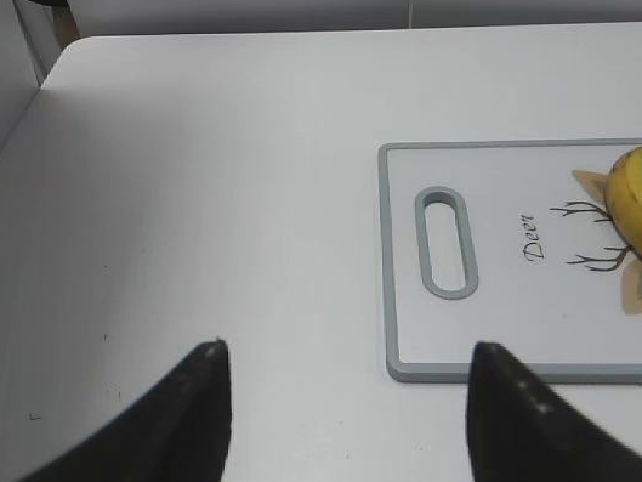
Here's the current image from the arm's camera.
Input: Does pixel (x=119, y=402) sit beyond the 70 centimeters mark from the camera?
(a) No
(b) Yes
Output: (a) No
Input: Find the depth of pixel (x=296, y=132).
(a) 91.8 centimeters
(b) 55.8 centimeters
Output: (b) 55.8 centimeters
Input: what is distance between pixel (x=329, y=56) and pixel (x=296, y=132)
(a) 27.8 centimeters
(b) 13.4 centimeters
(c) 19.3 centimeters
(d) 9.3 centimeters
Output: (b) 13.4 centimeters
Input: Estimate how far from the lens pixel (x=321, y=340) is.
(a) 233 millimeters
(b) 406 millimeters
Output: (b) 406 millimeters
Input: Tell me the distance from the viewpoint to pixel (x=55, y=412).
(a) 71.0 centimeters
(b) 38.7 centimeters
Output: (b) 38.7 centimeters
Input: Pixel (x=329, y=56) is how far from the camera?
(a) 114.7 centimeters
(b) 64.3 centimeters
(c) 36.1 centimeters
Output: (b) 64.3 centimeters
